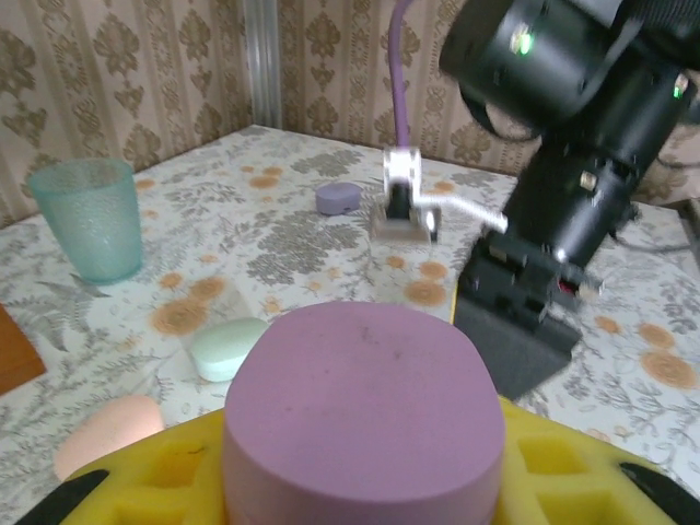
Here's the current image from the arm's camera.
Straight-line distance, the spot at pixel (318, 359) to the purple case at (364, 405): 1.3 cm.
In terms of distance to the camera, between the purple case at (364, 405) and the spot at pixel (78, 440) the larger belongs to the spot at pixel (78, 440).
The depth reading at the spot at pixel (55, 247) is 43.9 cm.
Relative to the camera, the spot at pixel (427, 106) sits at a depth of 71.4 cm.
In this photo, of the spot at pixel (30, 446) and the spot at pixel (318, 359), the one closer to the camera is the spot at pixel (318, 359).
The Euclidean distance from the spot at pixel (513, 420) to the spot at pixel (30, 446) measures 30.4 cm.
